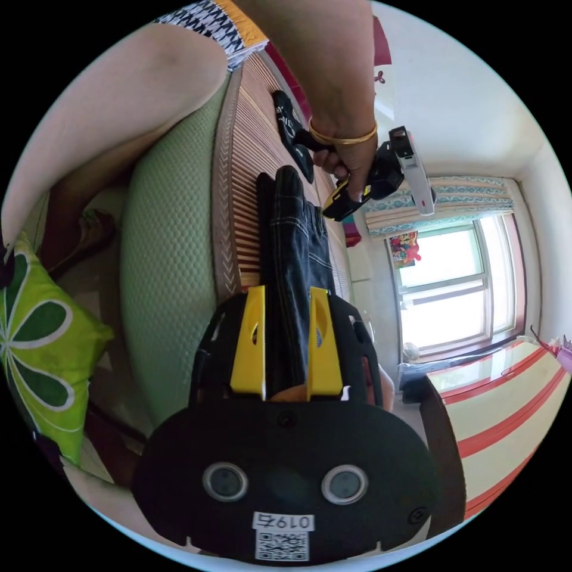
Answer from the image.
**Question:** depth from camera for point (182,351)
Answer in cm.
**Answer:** Point (182,351) sits about 17.2 cm away.

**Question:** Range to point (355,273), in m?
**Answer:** It's roughly 2.409 m from the lens.

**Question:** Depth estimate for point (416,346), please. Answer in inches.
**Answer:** I'd say 88.5 in.

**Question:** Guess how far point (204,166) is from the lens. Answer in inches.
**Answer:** Roughly 7.8 in.

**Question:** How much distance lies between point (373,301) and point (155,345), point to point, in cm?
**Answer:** Approximately 266.4 cm.

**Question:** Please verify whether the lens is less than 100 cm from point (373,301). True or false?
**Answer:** False.

